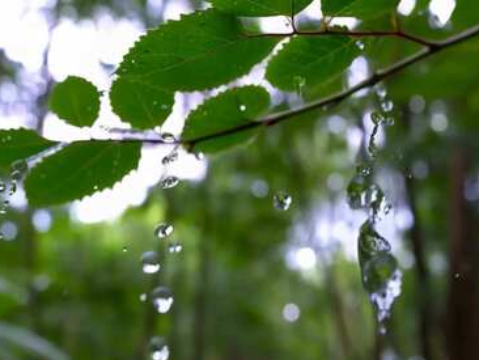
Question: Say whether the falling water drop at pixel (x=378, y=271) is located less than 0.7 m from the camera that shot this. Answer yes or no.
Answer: Yes.

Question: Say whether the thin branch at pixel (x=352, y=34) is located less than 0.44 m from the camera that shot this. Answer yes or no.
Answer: Yes.

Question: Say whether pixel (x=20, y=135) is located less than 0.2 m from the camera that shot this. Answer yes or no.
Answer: No.

